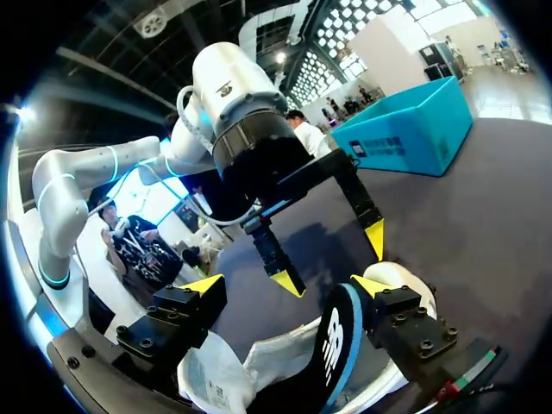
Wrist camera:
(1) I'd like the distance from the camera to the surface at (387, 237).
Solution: 25.9 cm, roughly.
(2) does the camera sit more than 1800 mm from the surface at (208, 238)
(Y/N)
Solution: Y
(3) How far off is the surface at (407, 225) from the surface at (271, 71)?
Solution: It's about 809.0 cm.
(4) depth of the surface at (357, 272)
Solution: Maybe 24.9 cm.
